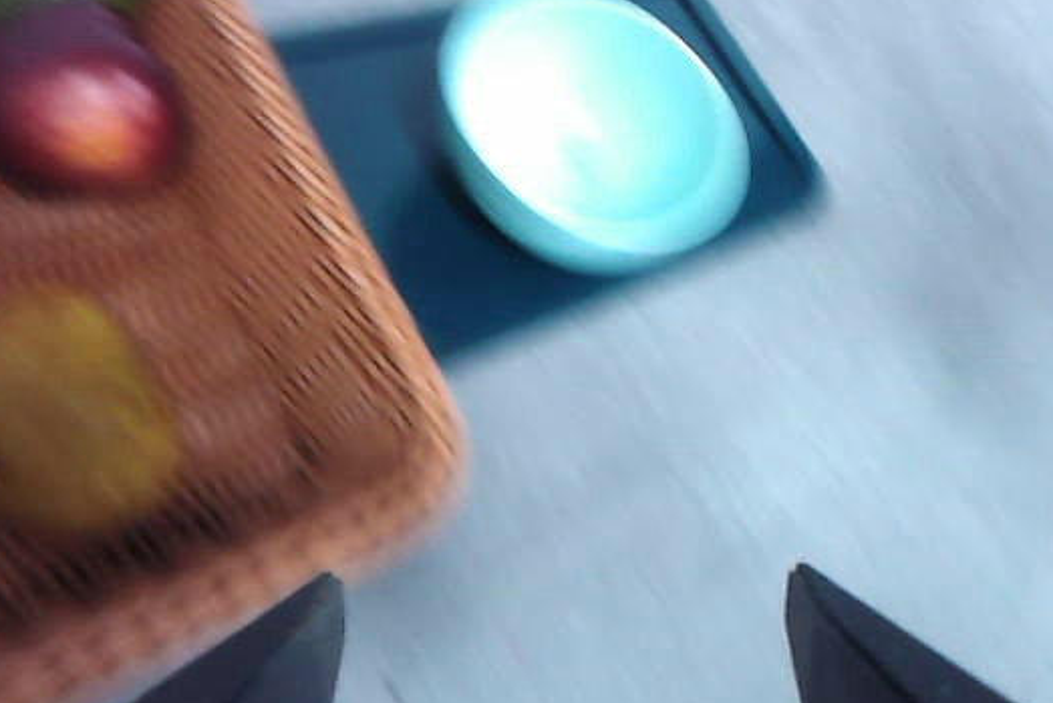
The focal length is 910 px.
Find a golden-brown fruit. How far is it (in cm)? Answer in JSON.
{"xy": [49, 411], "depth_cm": 24.4}
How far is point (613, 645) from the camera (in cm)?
33.2
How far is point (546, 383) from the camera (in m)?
0.366
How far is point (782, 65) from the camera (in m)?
0.498
